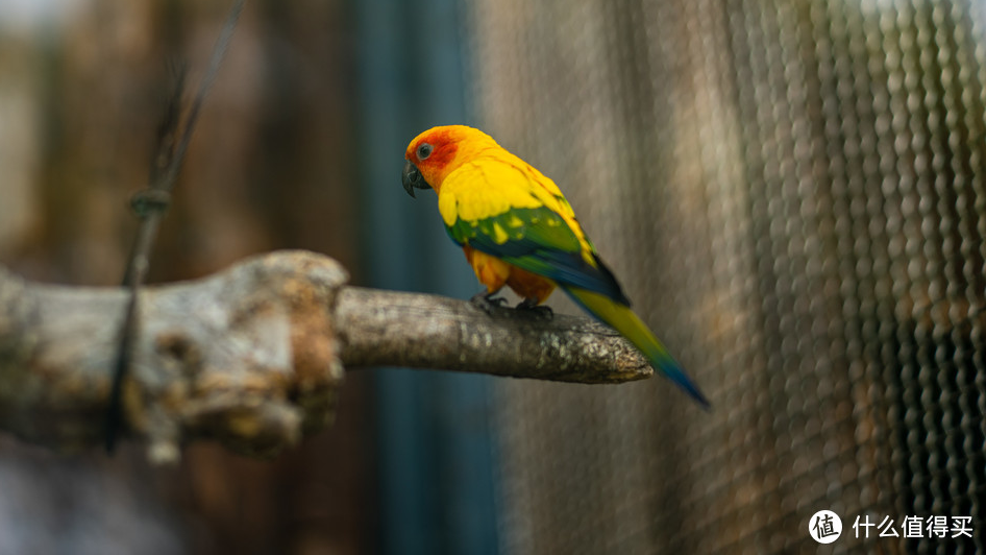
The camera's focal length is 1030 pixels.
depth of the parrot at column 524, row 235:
64.7 centimeters
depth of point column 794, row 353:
90.7 centimeters
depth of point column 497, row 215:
65.3 centimeters
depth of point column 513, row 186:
65.3 centimeters
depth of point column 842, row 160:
88.9 centimeters
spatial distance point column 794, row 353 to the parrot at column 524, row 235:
38.7 centimeters
